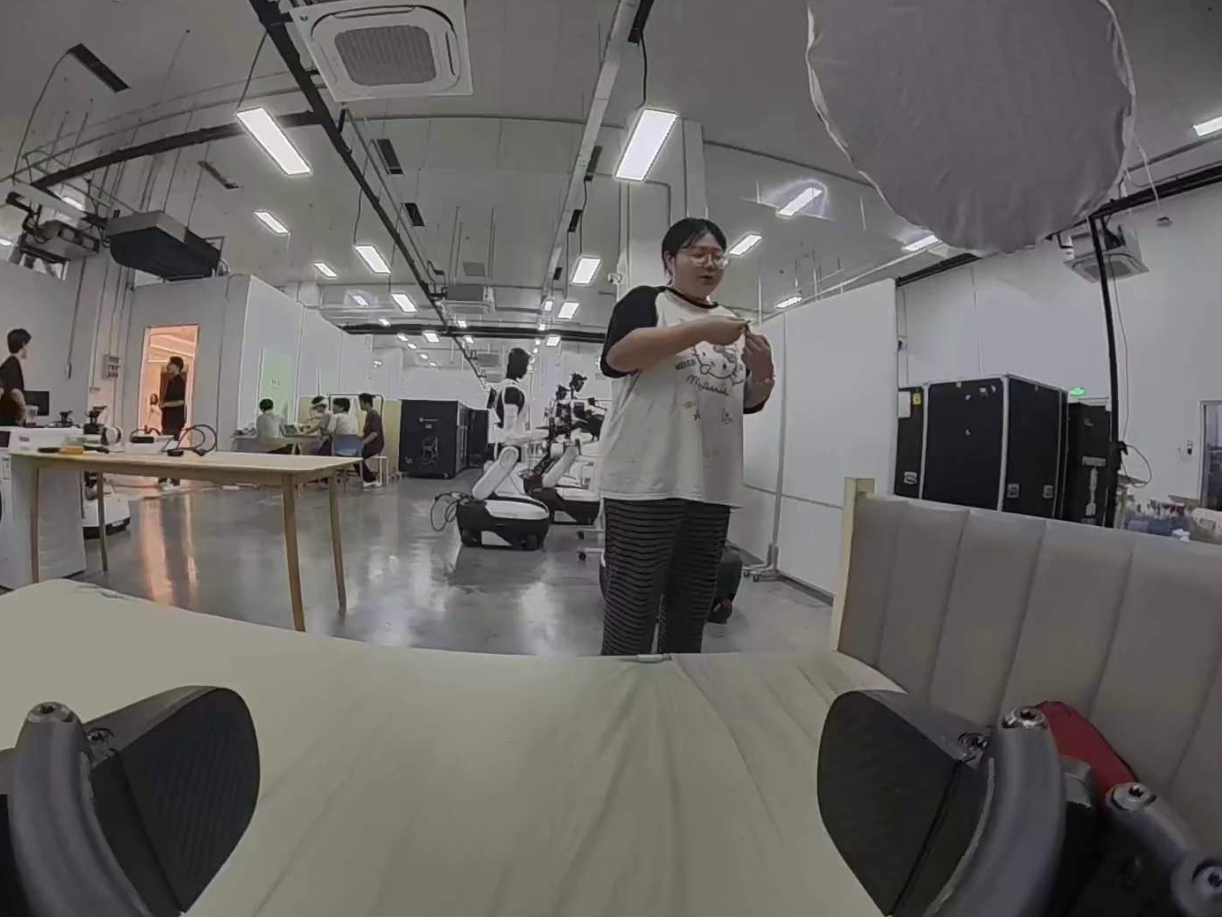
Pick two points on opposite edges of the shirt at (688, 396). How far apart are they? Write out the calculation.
Physical span: about 36.9 cm
Endpoints: (613, 393), (743, 399)
Span in pixels = sqrt((743 - 613)^2 + (399 - 393)^2) = 130 px
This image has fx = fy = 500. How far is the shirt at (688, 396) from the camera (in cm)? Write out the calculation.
Depth = focal length * physical span / span in pixels = 500 * 36.9 / 130 = 141.9 cm
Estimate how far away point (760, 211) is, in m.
6.45
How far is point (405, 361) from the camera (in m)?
7.84
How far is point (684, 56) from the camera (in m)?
4.09
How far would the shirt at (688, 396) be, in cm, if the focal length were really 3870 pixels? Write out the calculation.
Depth = focal length * physical span / span in pixels = 3870 * 36.9 / 130 = 1098.5 cm
